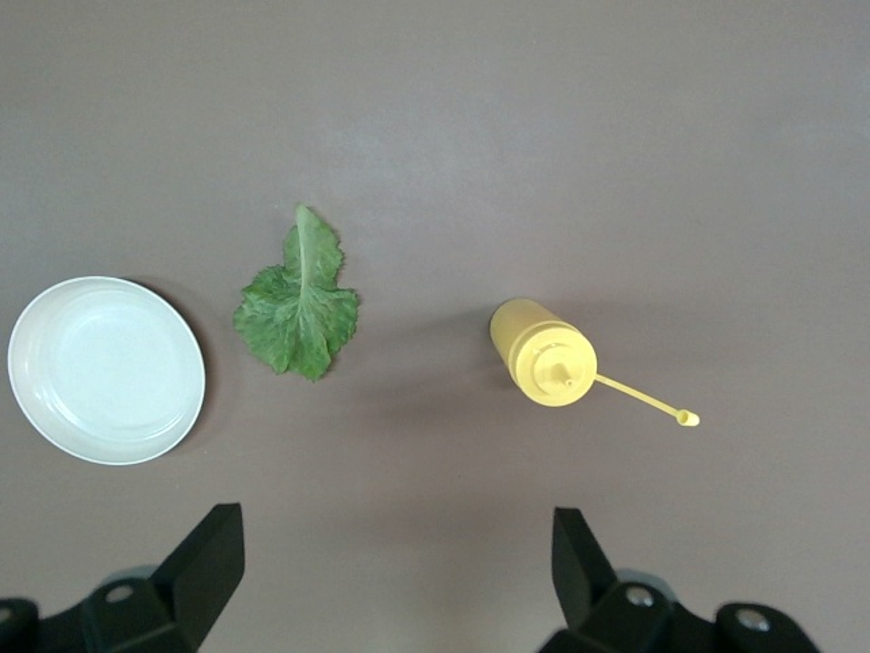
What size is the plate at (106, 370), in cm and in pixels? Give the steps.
True size ~ 19.9 cm
Edges: (35, 299), (177, 441)
Size in the image = sqrt((177 - 35)**2 + (441 - 299)**2) = 201 px
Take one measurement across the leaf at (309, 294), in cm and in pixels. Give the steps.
True size ~ 14.1 cm
Edges: (265, 362), (339, 248)
Size in the image = sqrt((339 - 265)**2 + (362 - 248)**2) = 136 px
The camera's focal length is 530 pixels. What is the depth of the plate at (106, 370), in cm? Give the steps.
Distance = focal length * true size / size in the image = 530 * 19.9 / 201 = 52.5 cm
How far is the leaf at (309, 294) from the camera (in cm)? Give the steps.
Distance = focal length * true size / size in the image = 530 * 14.1 / 136 = 54.9 cm
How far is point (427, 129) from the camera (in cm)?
51.5
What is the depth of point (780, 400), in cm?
56.9
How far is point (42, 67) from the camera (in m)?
0.50
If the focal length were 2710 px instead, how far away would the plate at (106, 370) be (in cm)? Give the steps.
Distance = focal length * true size / size in the image = 2710 * 19.9 / 201 = 268.3 cm
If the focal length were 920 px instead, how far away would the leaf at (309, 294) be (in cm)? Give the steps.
Distance = focal length * true size / size in the image = 920 * 14.1 / 136 = 95.4 cm
